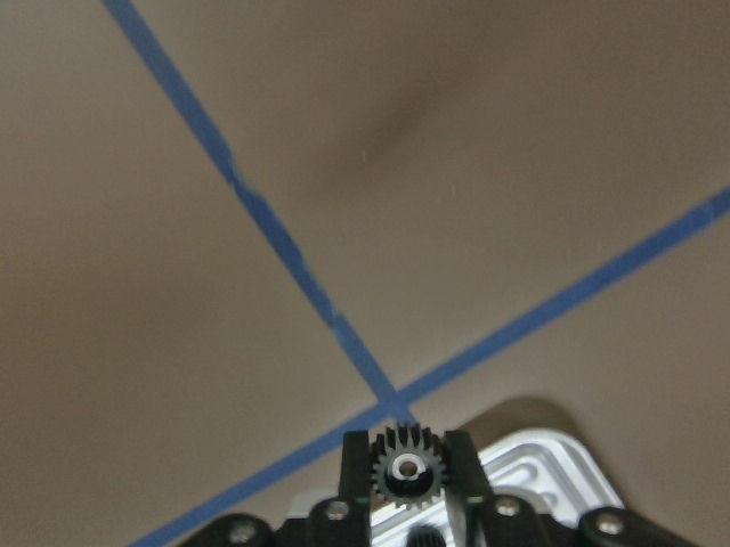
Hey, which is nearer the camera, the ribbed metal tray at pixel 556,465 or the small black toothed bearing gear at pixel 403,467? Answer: the small black toothed bearing gear
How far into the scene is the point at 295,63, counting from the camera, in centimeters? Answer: approximately 21.5 cm
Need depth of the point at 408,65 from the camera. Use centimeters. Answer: approximately 21.4 cm
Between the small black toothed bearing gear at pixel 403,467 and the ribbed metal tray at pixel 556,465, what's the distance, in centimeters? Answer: approximately 15.2 cm
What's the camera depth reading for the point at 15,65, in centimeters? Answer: approximately 21.9 cm
